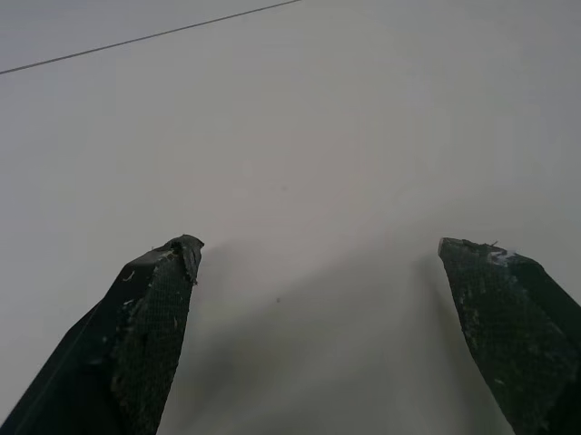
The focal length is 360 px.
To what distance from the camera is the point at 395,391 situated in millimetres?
96

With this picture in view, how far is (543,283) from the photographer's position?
67 mm

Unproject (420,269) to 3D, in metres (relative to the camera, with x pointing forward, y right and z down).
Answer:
(0.120, 0.044, 0.017)

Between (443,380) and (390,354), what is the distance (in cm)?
1.5

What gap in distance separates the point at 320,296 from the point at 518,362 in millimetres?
59

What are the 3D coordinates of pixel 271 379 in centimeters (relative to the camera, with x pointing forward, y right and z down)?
(10.0, -0.5, 4.5)

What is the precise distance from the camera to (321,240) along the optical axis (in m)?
0.128

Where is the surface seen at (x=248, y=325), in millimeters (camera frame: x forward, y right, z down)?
(109, -13, 33)

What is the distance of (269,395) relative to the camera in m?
0.097

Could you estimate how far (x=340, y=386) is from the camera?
9.9 cm

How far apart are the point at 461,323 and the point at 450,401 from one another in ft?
0.068

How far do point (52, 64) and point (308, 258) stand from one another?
19.1 cm

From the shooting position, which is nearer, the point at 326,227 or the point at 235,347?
the point at 235,347

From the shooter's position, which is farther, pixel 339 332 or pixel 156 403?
pixel 339 332

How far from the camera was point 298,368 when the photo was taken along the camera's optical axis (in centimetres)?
10.2

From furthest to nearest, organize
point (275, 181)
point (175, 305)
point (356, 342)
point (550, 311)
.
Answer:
point (275, 181) → point (356, 342) → point (175, 305) → point (550, 311)

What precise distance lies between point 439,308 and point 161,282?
0.273ft

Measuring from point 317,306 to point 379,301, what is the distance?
0.066 ft

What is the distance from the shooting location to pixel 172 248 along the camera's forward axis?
0.295 ft

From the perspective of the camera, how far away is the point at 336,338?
108 millimetres

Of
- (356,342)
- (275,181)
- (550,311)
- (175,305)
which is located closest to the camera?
(550,311)

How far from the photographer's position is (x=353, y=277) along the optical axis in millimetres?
119

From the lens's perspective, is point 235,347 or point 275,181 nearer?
point 235,347
